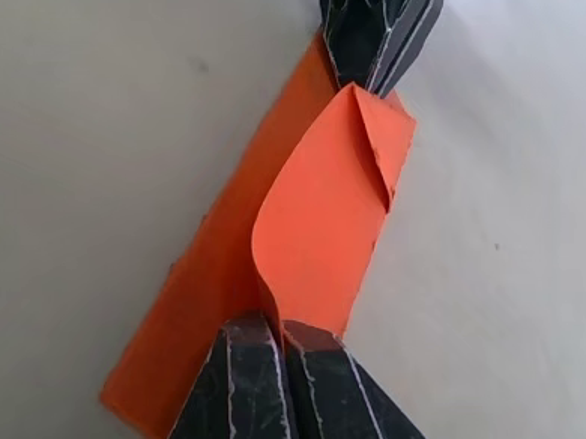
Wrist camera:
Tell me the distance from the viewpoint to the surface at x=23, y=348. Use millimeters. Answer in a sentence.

In camera coordinates, the surface at x=23, y=348 has a depth of 81 millimeters.

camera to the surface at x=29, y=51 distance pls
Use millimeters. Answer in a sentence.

The estimated depth of the surface at x=29, y=51 from the camera is 99 millimeters.

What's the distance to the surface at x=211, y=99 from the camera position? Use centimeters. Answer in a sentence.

In camera coordinates, the surface at x=211, y=99 has a depth of 12.6 centimeters.

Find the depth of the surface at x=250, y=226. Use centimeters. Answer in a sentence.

From the viewpoint of this photo, the surface at x=250, y=226 is 12.0 centimeters away.

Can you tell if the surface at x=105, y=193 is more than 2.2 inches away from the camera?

Yes.

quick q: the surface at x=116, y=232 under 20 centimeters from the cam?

Yes.

